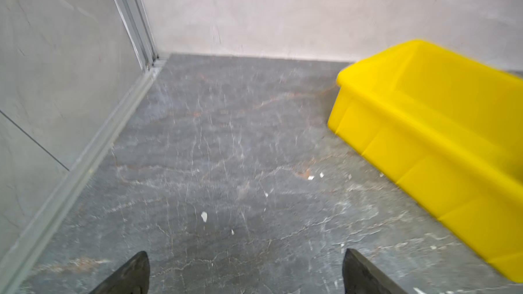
Question: What's the lateral misalignment of the bin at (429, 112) relative to the jaws? Measure in mm. Roughly is fine.
Answer: right 282 millimeters

Question: Tell me the along-axis distance from the gripper's tips to the bin. Measure in mm. Roughly is fine.
Answer: about 227 millimeters

Question: If I want the jaws centered on the bin vertically in the wrist view, how far up or down do I go? Measure in mm. Roughly is fine.
Answer: up 10 millimeters

